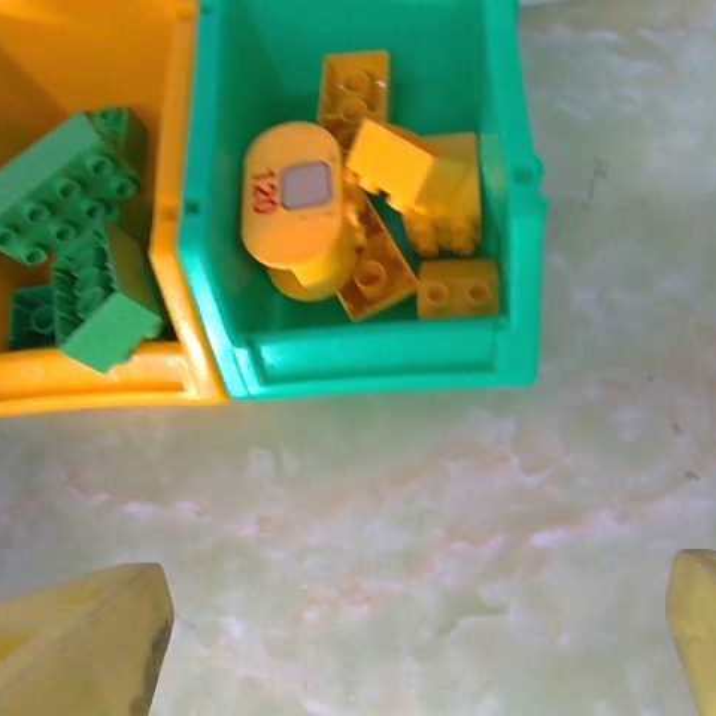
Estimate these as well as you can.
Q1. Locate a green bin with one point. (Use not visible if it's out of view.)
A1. (373, 358)

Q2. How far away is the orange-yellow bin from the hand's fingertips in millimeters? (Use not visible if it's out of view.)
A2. 205 mm

